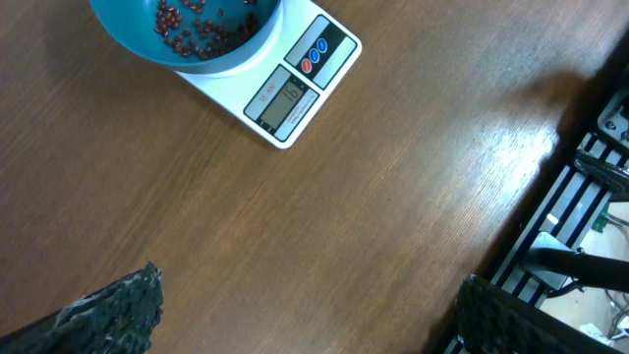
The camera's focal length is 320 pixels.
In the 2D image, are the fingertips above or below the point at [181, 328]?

above

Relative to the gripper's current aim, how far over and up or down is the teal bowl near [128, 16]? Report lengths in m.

left 0.175; up 0.077

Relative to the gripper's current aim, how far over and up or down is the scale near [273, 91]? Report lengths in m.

left 0.045; up 0.003

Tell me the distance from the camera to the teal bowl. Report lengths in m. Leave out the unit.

0.295

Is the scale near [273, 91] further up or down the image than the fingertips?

up

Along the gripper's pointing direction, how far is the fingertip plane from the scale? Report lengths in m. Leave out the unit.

0.279

